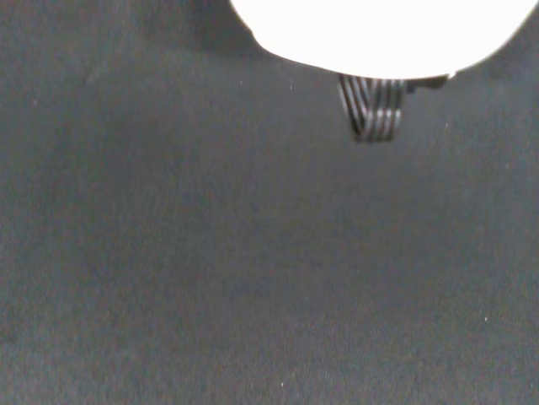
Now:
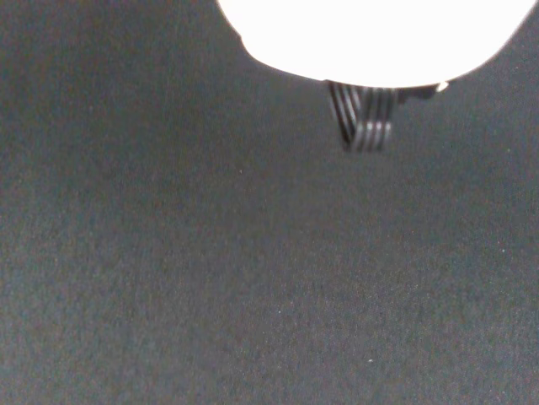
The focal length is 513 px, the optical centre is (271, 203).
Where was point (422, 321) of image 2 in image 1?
[418, 390]
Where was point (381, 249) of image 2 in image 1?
[375, 320]
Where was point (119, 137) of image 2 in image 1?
[136, 224]
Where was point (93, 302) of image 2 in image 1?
[106, 379]
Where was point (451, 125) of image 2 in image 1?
[428, 207]
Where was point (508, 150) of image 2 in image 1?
[480, 228]
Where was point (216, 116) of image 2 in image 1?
[221, 204]
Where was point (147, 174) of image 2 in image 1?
[161, 256]
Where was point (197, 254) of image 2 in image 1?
[204, 329]
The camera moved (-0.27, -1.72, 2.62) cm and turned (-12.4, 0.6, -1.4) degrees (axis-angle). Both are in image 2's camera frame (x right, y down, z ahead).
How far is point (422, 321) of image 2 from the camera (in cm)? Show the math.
Match in image 1: (418, 390)
Lens distortion: small
Corrected for the turn = (418, 390) rotated by (12.4, -0.6, 1.4) degrees = (402, 275)
Parallax in y = 275 - 321 = -46 px
Pixels from centre = 275 - 203 = 72 px
Depth = (focal length · move down - pixels from centre · move ahead) / parallax = (513 · (-1.72) - 72 · 2.62) / (-46) = (-882.36 - 188.64) / (-46) = -1071 / (-46) = 23.3 cm
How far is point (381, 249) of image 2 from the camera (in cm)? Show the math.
Match in image 1: (375, 320)
Lens distortion: small
Corrected for the turn = (375, 320) rotated by (12.4, -0.6, 1.4) degrees = (365, 209)
Parallax in y = 209 - 249 = -40 px
Pixels from centre = 209 - 203 = 6 px
Depth = (focal length · move down - pixels from centre · move ahead) / parallax = (513 · (-1.72) - 6 · 2.62) / (-40) = (-882.36 - 15.72) / (-40) = -898.08 / (-40) = 22.5 cm
